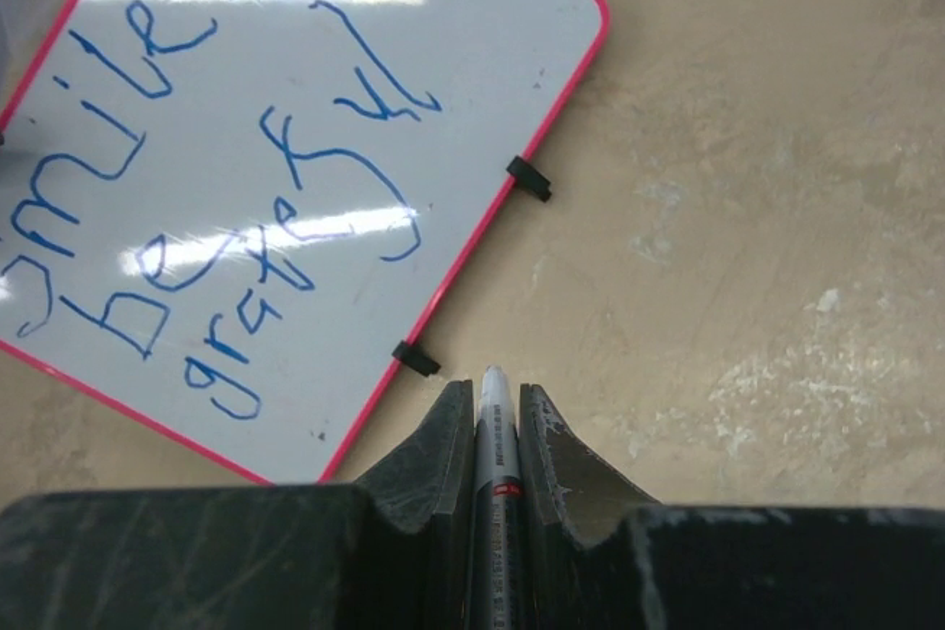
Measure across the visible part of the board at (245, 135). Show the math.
Real size ≈ 29.3 cm
Edges: (55, 26), (461, 260)
Size in the image = sqrt((461 - 55)^2 + (260 - 26)^2) = 469 px
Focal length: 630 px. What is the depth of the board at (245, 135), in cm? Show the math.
Depth = focal length * real size / size in the image = 630 * 29.3 / 469 = 39.4 cm
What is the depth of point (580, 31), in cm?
42.7
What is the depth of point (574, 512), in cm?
7.5
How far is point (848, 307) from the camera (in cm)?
37.4
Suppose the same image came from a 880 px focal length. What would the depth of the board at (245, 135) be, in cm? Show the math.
Depth = focal length * real size / size in the image = 880 * 29.3 / 469 = 55.0 cm
